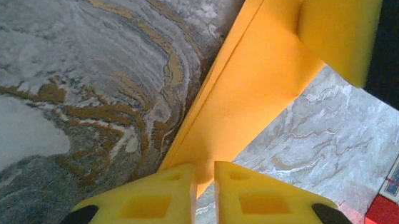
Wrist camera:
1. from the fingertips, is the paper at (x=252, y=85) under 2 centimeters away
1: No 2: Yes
1
